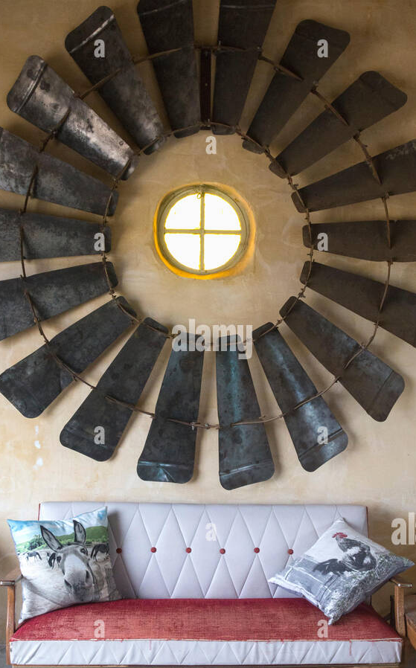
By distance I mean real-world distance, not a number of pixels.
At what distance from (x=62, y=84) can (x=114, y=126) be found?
338 millimetres

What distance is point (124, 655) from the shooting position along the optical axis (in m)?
3.04

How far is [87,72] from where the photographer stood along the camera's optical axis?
12.5 feet

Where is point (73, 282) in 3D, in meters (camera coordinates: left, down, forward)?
(0.72, -0.27, 3.86)

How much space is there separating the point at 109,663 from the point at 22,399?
4.74 ft

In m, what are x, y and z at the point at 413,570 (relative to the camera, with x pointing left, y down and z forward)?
(-1.15, 1.32, 3.93)

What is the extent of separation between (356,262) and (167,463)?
1512 millimetres

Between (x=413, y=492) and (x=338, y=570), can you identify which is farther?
(x=413, y=492)

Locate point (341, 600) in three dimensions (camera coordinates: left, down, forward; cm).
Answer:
(-61, 122, 321)

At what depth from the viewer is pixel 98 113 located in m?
3.92

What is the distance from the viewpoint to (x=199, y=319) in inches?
155

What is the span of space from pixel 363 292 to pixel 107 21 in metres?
1.93

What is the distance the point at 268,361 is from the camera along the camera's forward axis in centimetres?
389

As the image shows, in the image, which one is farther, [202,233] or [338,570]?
[202,233]

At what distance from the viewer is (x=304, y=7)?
3.99 m

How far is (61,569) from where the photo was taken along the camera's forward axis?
3.32 metres

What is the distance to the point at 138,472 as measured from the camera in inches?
151

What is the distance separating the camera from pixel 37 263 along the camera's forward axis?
12.8 ft

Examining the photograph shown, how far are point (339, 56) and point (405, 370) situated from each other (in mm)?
1745

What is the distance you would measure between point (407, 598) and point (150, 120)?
9.14 ft
